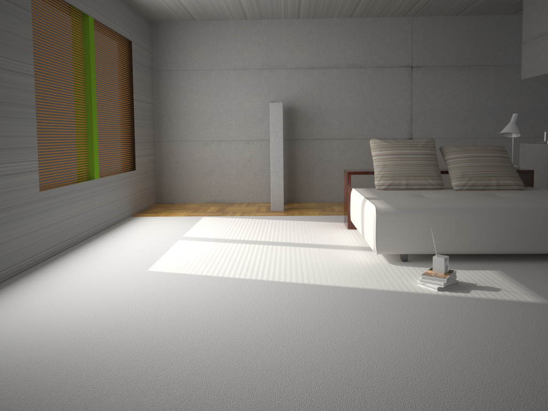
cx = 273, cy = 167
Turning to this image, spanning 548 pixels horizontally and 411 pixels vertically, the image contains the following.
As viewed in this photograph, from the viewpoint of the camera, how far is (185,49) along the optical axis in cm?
814

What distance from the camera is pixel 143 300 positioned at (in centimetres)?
338

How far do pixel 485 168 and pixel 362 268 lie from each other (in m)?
2.25

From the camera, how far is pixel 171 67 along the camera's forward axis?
8164 mm

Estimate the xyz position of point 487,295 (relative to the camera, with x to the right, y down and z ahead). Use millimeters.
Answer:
(1543, 920, 3413)

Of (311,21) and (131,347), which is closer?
(131,347)

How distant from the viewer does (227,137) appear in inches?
323

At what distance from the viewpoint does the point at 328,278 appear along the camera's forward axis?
12.6ft

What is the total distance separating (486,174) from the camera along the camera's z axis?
17.6 feet

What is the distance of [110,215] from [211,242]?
175cm

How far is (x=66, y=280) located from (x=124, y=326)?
49.1 inches

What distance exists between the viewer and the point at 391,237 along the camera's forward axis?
4.23 m

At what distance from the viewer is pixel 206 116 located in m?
8.21

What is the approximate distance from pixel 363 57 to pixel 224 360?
6.54 meters

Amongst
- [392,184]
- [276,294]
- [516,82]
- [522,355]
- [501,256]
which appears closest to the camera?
[522,355]

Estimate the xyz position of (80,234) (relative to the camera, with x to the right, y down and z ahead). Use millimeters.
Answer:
(-2160, 742, 5281)

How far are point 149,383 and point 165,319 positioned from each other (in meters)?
0.79

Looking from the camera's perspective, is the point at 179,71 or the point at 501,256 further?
the point at 179,71

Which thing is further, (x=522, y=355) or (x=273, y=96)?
(x=273, y=96)

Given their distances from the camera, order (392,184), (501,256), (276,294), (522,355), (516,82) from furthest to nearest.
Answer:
(516,82), (392,184), (501,256), (276,294), (522,355)

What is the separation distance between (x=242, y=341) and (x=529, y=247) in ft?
9.48

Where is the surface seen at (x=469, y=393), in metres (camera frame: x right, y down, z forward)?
(0.88, 1.01, 2.13)

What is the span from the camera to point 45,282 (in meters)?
3.82
